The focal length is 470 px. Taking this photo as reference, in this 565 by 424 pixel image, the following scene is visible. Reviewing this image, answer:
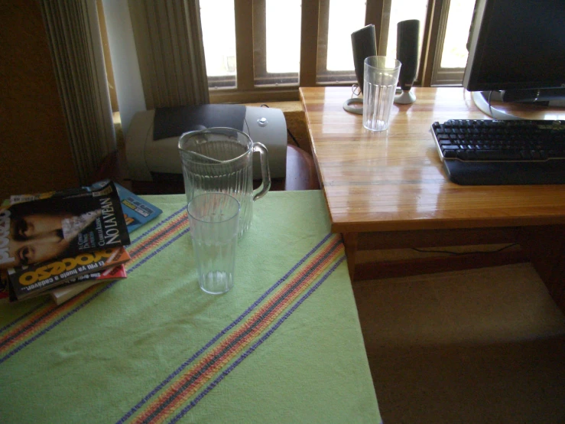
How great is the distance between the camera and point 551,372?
1.42m

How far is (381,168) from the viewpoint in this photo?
100cm

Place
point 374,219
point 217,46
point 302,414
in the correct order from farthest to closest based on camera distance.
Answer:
point 217,46 > point 374,219 > point 302,414

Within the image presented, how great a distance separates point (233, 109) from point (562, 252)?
1.04 meters

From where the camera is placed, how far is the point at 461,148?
1017 mm

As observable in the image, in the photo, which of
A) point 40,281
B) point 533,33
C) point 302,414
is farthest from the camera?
point 533,33

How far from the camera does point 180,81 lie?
1452mm

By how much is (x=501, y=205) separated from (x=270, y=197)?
45 centimetres

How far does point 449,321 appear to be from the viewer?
157 centimetres

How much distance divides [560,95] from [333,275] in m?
0.99

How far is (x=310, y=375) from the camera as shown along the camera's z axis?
0.61m

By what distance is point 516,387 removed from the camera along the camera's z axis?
1367 millimetres

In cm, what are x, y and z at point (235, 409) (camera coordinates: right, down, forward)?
(-6, 24, 57)

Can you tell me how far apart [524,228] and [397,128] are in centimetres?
61

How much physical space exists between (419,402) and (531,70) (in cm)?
94

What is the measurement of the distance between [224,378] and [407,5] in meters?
1.54

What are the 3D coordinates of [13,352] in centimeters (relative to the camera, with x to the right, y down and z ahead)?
(-36, 19, 63)

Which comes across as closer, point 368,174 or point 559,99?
point 368,174

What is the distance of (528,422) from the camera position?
4.19 ft

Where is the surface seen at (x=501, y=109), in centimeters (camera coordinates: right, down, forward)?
(60, -28, 129)

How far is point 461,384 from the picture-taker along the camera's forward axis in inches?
53.8

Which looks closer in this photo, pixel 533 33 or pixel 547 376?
pixel 533 33
